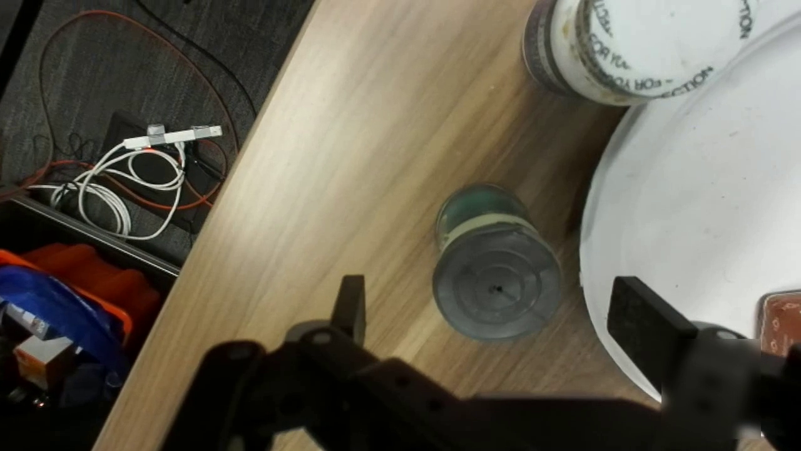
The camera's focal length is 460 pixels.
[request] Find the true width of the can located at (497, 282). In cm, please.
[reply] Approx. 4.1 cm
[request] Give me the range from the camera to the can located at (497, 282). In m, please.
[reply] Approx. 0.159 m
